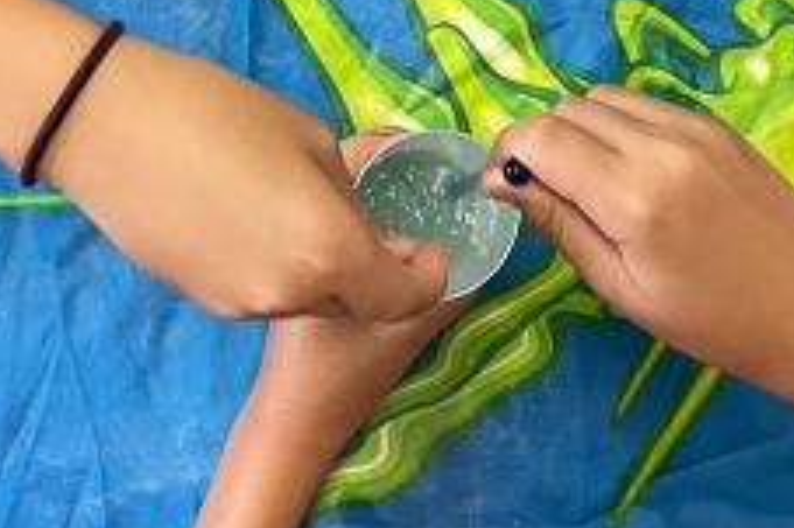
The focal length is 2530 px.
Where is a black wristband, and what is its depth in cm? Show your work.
Location: (68, 103)
Endpoints: (19, 180), (117, 22)
Span in pixels = sqrt((117 - 19)**2 + (180 - 22)**2) = 186 px
Real span ~ 5.5 cm
Depth = focal length * real span / span in pixels = 2530 * 5.5 / 186 = 74.8 cm
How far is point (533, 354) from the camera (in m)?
0.875
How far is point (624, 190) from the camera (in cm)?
75.8
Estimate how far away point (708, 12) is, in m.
0.906
